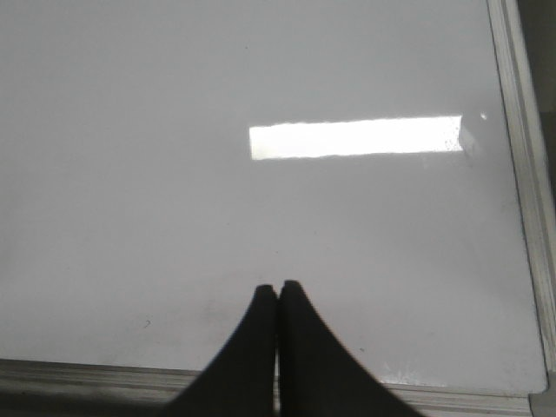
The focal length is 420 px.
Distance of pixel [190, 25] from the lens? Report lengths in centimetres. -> Approximately 33.4 centimeters.
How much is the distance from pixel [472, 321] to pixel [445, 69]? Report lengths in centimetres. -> Approximately 16.5 centimeters.
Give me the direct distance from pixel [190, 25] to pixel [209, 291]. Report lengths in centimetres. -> Approximately 20.7 centimeters.
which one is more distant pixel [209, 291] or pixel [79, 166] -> Pixel [79, 166].
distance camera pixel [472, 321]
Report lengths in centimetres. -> Approximately 23.7 centimeters.
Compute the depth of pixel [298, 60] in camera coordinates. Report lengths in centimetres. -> Approximately 31.1 centimeters.
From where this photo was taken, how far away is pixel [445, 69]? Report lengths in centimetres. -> Approximately 29.3 centimeters.
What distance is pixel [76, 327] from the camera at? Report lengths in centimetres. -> Approximately 26.6 centimeters.
